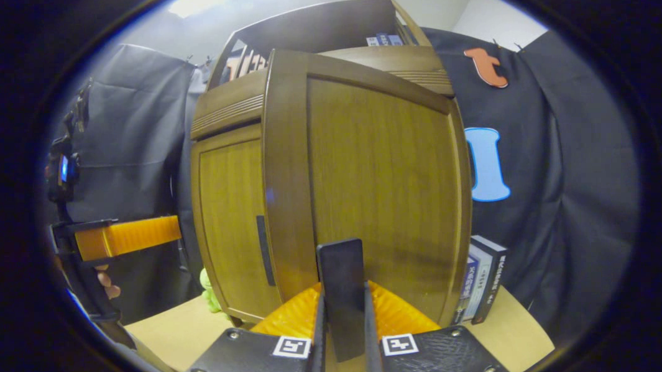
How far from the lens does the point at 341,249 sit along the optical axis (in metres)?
0.118

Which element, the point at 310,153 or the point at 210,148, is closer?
the point at 310,153

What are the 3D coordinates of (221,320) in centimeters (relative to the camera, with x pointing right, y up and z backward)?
(-36.6, -47.1, -42.4)

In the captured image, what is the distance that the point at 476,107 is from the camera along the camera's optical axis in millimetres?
557

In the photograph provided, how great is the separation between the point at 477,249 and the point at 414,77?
1.572ft

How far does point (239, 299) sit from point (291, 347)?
0.429m

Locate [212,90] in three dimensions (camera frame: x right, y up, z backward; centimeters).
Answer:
(-29.0, 26.9, -37.1)

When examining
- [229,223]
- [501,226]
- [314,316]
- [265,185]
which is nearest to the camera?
[314,316]

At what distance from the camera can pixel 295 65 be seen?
145 millimetres

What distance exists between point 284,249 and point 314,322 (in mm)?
70

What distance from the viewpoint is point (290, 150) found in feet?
0.477

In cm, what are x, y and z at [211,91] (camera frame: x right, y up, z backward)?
(-29.6, 26.9, -37.2)

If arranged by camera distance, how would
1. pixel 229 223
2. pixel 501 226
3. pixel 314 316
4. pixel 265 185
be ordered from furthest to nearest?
pixel 501 226 > pixel 229 223 > pixel 265 185 > pixel 314 316

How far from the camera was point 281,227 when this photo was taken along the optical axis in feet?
0.464

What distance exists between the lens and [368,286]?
123mm

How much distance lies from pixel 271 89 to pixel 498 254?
0.523 metres

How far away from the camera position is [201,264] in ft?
2.105

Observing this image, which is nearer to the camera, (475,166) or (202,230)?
(202,230)

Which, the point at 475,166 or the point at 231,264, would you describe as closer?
the point at 231,264

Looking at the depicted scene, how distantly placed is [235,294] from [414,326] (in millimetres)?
444

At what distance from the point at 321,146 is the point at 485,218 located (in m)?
0.692

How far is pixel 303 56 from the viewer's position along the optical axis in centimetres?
14.8

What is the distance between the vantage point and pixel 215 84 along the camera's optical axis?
41.3 cm
